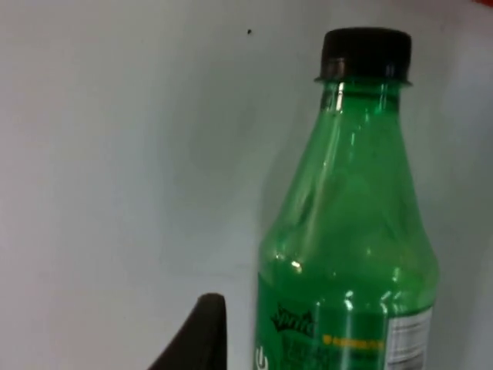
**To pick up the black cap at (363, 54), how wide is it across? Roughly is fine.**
Around 0.02 metres, I'd say.

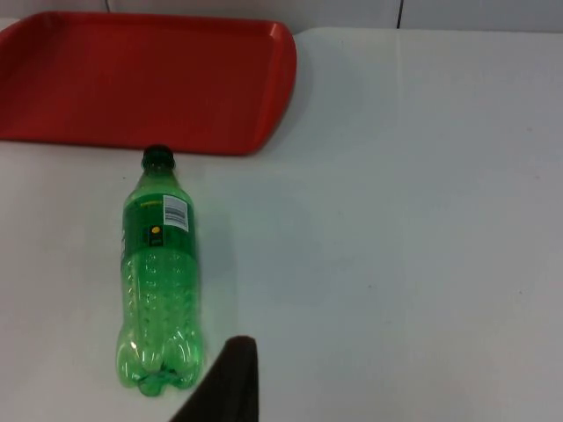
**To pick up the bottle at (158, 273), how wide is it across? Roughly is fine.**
Around 0.06 metres, I'd say.

